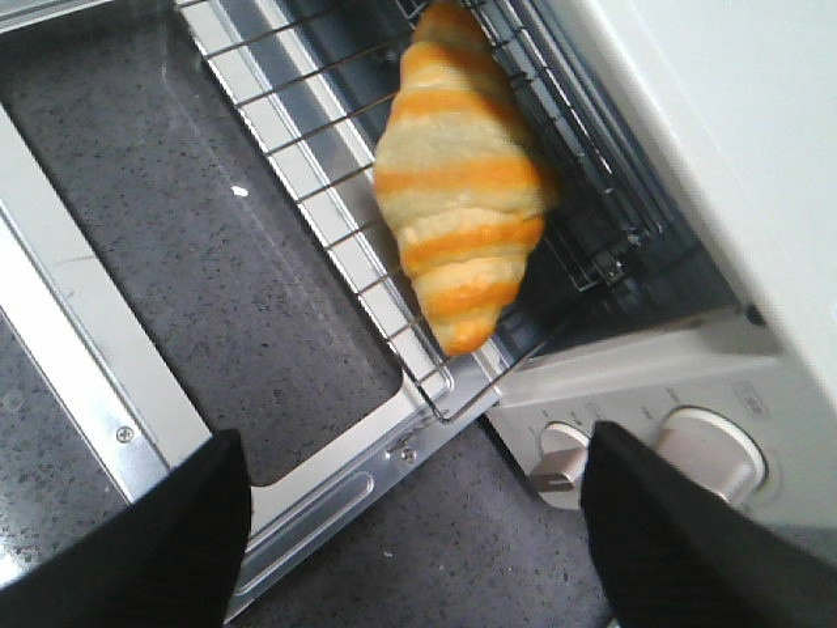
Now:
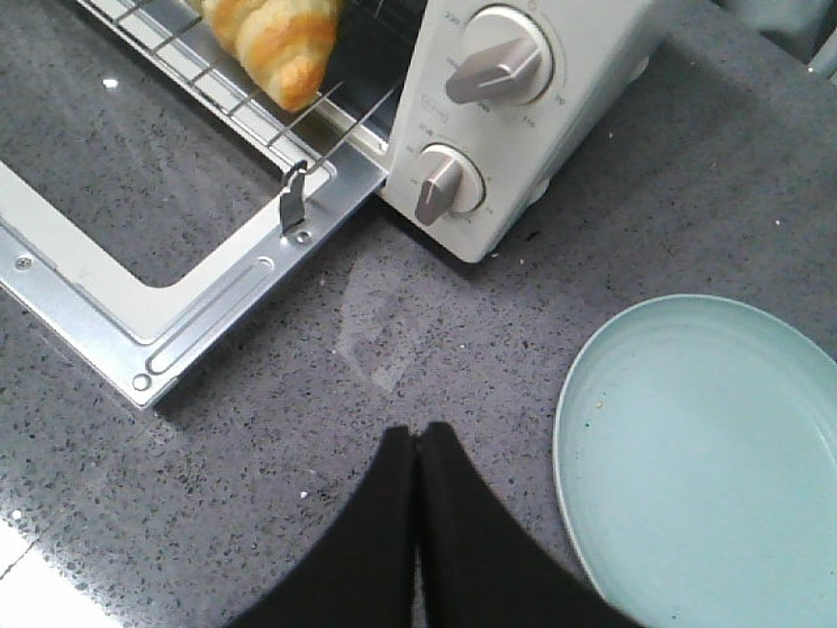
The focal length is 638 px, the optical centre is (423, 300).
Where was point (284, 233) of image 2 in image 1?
[390, 450]
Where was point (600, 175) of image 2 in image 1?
hidden
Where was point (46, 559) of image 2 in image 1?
out of view
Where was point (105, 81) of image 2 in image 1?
[234, 188]
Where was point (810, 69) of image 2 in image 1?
out of view
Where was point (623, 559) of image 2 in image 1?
out of view
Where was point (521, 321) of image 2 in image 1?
[567, 550]
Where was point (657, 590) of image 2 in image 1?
out of view
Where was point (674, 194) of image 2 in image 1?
hidden
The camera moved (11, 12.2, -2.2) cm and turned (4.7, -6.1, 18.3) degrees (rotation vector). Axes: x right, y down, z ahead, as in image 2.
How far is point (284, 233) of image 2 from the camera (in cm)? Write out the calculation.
Same point in image 1: (390, 450)
Lens distortion: small
Corrected for the turn = (390, 450) rotated by (-4.7, 6.1, -18.3) degrees = (516, 498)
Parallax in y = 498 - 233 = 265 px
Pixels from centre = 498 - 300 = 198 px
Depth = (focal length × move down - pixels from centre × move ahead) / parallax = (638 × 12.2 - 198 × (-2.2)) / 265 = (7783.6 - (-435.6)) / 265 = 8219.2 / 265 = 31.0 cm
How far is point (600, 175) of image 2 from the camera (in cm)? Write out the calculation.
Same point in image 1: hidden, so can't triangulate
Depth by eye ≈ 43.1 cm
